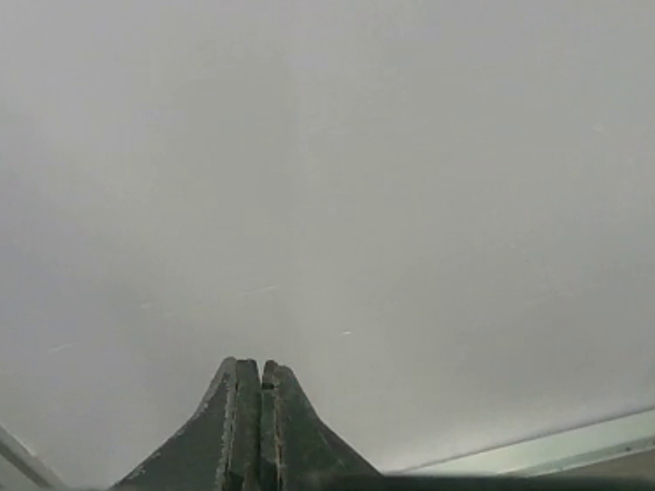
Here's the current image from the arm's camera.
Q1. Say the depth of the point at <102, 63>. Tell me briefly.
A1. Roughly 0.284 m from the viewpoint.

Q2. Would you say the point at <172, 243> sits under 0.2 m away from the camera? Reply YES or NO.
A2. NO

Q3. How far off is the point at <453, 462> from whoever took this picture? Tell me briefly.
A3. The point at <453, 462> sits about 0.546 m away.

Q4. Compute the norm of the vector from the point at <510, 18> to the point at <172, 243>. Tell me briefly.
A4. It's about 0.192 m.

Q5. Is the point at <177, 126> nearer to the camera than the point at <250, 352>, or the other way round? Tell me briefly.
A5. The point at <177, 126>, I think.

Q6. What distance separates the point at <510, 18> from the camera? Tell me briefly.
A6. 0.304 m, roughly.

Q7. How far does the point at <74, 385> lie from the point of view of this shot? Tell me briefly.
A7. Around 0.419 m.

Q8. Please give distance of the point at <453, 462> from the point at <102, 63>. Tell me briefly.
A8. They're about 0.410 m apart.

